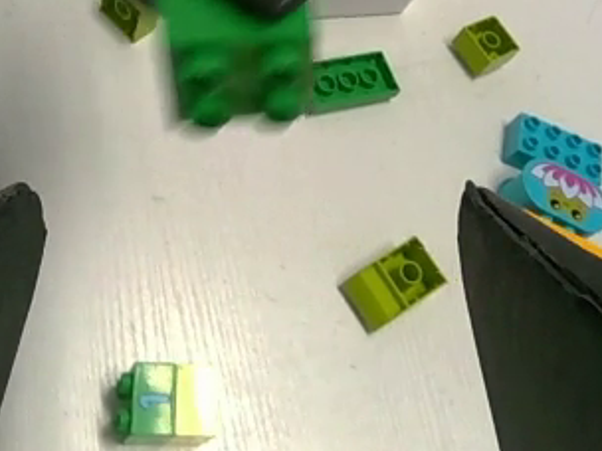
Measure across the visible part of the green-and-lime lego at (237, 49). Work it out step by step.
Physical size ≈ 3.0 cm
Opposite edges: (169, 49), (309, 49)
Size in pixels = 309 - 169 = 140 px
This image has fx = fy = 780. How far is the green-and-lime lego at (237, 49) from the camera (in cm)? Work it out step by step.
Distance from the camera = focal length * physical size / size in pixels = 780 * 3.0 / 140 = 16.7 cm
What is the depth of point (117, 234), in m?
0.411
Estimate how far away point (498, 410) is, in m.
0.124
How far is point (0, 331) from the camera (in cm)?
12.7
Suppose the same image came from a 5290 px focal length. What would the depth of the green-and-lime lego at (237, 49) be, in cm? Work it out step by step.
Distance from the camera = focal length * physical size / size in pixels = 5290 * 3.0 / 140 = 113.4 cm
